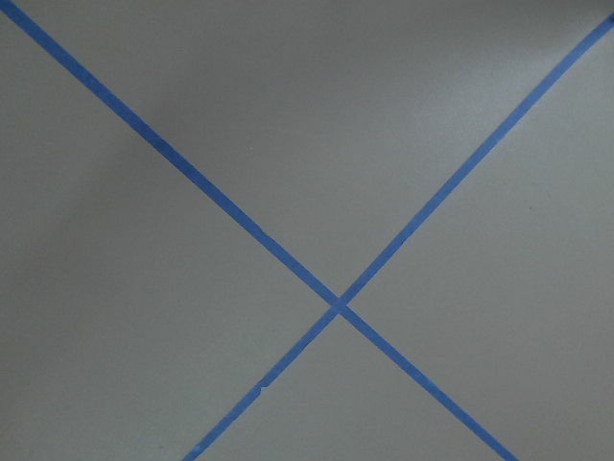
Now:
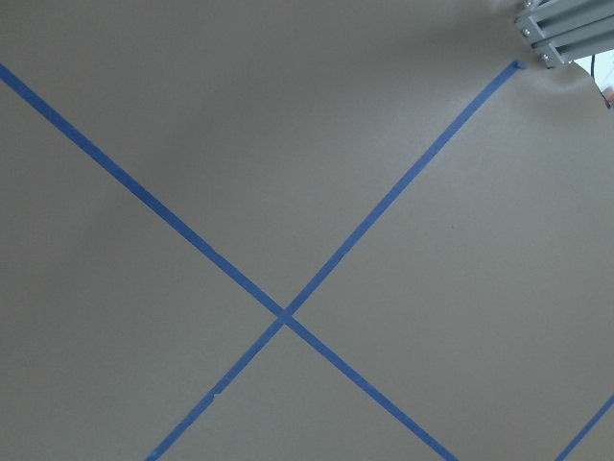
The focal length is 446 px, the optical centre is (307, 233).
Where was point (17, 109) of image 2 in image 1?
[51, 72]
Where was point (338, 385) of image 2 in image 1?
[395, 382]
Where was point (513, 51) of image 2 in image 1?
[611, 2]
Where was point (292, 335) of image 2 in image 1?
[347, 327]
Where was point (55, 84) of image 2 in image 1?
[91, 44]
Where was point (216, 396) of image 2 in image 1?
[263, 389]
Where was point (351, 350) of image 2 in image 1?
[411, 344]
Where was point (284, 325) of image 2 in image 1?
[338, 315]
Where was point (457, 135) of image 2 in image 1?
[540, 102]
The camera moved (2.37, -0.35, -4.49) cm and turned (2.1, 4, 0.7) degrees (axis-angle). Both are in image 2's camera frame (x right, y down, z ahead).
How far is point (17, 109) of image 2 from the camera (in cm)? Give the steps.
Same point in image 1: (51, 72)
Lens distortion: small
With the camera's turn undone = (51, 72) rotated by (-2.1, -4, -0.7) degrees = (9, 87)
Disparity in y = 87 − 109 = -22 px
Pixels from centre = 87 − 233 = -146 px
Depth = (focal length × move down − pixels from centre × move ahead) ÷ disparity = (446 × (-0.35) − (-146) × (-4.49)) ÷ (-22) = (-156.1 − 655.54) ÷ (-22) = -811.64 ÷ (-22) = 36.9 cm
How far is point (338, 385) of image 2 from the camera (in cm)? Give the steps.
Same point in image 1: (395, 382)
Lens distortion: small
With the camera's turn undone = (395, 382) rotated by (-2.1, -4, -0.7) degrees = (366, 398)
Disparity in x = 366 − 338 = 28 px
Pixels from centre = 366 − 307 = 59 px
Depth = (focal length × move right − pixels from centre × move ahead) ÷ disparity = (446 × 2.37 − 59 × (-4.49)) ÷ 28 = (1057.02 − (-264.91)) ÷ 28 = 1321.93 ÷ 28 = 47.2 cm
